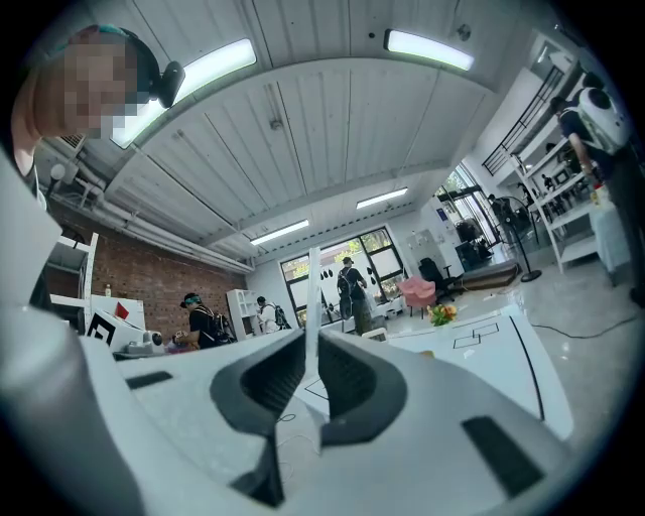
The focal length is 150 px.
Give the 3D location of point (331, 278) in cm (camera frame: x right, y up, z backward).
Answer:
(35.1, -57.3, -395.8)

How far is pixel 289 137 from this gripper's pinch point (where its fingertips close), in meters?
1.995

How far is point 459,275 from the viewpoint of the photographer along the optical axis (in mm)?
3129

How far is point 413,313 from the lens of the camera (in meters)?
2.932

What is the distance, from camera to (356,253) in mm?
3995

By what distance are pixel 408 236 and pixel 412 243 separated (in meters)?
0.225

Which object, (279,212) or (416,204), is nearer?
(279,212)

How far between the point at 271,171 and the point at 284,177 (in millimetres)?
238

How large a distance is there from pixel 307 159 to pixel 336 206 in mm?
1421

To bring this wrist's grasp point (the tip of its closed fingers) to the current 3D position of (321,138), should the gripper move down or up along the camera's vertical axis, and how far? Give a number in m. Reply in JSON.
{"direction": "up", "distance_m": 1.507}

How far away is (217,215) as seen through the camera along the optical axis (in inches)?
84.80

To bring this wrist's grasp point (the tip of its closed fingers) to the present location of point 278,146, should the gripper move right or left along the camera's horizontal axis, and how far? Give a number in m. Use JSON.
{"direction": "left", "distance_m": 0.451}

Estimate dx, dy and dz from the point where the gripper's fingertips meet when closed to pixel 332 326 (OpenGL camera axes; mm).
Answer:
(369, -1684, -3519)

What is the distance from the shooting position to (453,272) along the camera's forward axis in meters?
3.196

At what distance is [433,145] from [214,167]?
3561mm

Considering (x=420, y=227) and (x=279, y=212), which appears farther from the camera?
(x=420, y=227)

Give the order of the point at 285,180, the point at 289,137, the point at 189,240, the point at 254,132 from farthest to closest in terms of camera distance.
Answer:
the point at 189,240
the point at 285,180
the point at 289,137
the point at 254,132

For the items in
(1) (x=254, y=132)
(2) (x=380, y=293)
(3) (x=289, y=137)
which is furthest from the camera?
(2) (x=380, y=293)

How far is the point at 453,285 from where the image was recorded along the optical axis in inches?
116.43

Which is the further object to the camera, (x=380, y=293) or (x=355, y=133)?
(x=380, y=293)

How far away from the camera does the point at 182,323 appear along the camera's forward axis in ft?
6.298

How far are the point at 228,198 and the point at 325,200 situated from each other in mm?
1583

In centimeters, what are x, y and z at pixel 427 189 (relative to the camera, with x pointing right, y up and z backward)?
(284.5, 173.0, -325.8)

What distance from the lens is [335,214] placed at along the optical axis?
136.59 inches

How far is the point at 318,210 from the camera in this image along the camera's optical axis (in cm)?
311.7

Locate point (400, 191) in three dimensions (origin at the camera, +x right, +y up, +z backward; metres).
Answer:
(1.666, 1.304, -2.711)

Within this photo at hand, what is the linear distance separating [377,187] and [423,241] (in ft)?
6.612
